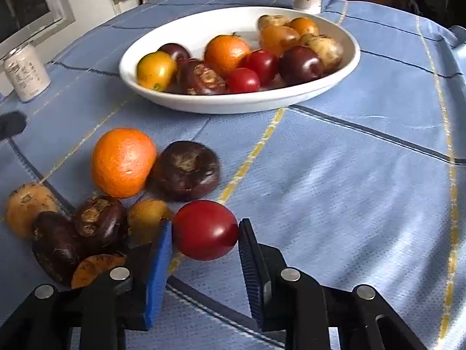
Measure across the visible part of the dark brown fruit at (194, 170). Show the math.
Physical span ≈ 4.3 cm
Opposite edges: (152, 170), (219, 170)
Span in the image = 219 − 152 = 67 px
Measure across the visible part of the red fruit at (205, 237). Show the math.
Physical span ≈ 3.1 cm
Opposite edges: (205, 200), (205, 261)
Span in the image = 261 − 200 = 61 px
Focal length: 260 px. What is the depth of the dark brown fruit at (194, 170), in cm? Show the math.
Depth = focal length × physical span / span in the image = 260 × 4.3 / 67 = 16.7 cm
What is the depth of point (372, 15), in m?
0.36
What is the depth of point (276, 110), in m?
0.21
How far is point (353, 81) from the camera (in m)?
0.23
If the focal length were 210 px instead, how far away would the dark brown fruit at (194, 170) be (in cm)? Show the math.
Depth = focal length × physical span / span in the image = 210 × 4.3 / 67 = 13.5 cm
